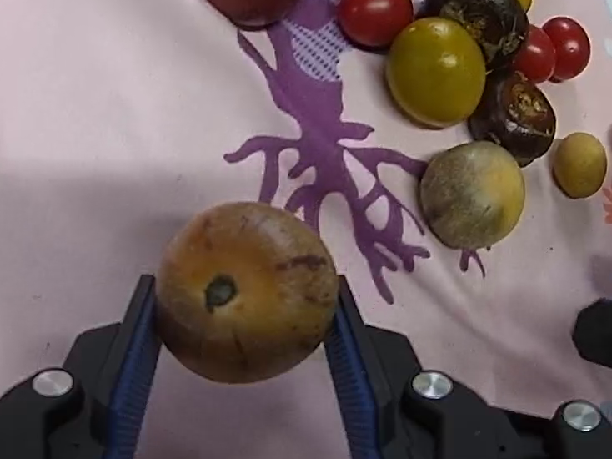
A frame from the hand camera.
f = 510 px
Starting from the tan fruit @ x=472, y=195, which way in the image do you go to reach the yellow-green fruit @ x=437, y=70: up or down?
up
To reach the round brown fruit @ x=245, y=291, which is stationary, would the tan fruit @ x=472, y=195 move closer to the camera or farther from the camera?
closer
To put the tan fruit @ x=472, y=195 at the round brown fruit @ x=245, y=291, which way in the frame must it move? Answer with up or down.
down
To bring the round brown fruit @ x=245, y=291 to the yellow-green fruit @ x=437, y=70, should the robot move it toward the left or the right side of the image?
right
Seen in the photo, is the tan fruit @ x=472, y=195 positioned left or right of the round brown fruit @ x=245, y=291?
right
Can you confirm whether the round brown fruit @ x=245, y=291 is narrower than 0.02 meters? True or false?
false
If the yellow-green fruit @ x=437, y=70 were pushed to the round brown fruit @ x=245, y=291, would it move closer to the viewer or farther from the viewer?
closer
